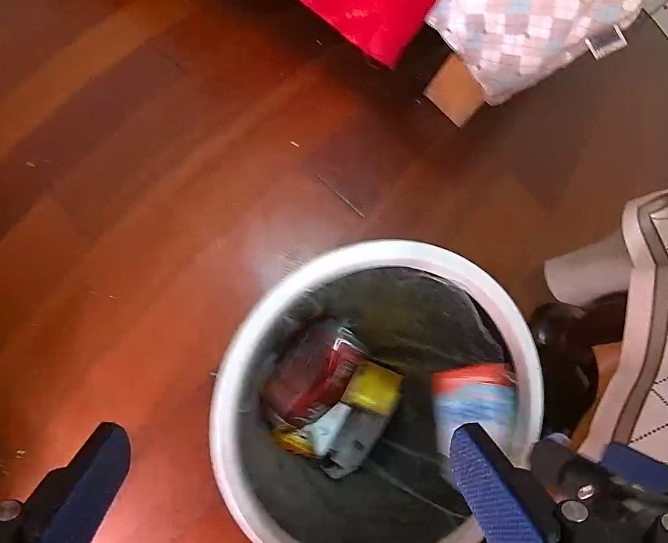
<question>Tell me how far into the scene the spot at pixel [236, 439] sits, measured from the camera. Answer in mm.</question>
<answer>220 mm from the camera.</answer>
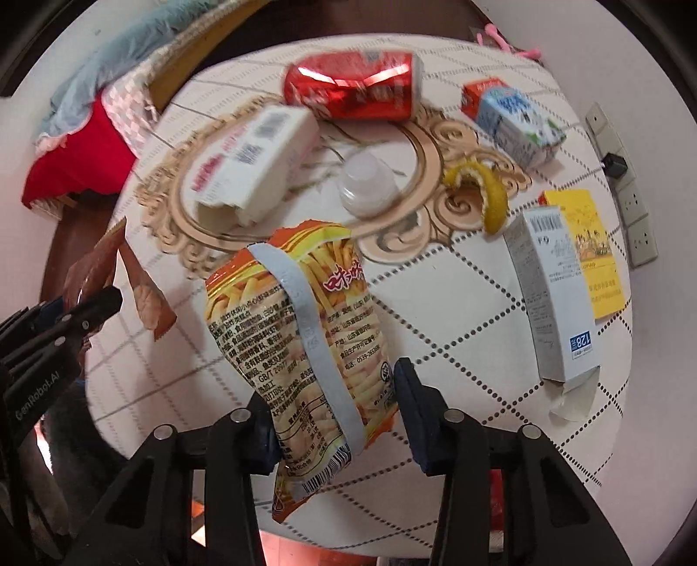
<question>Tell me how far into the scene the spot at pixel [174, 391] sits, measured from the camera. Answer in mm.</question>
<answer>174 mm from the camera.</answer>
